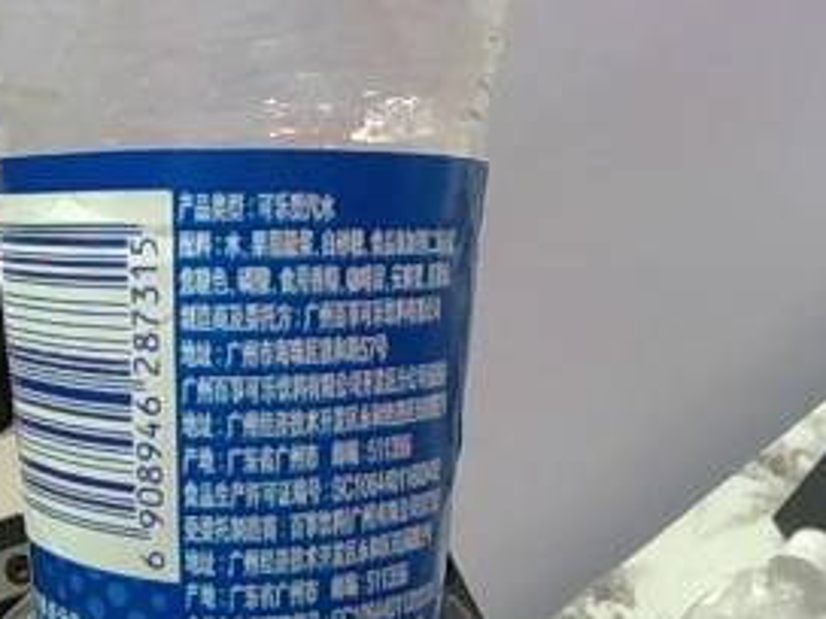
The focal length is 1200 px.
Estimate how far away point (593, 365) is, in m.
0.726
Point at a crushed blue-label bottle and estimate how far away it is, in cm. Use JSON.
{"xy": [238, 323], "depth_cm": 9.3}
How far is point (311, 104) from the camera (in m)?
0.094
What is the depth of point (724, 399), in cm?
74.9
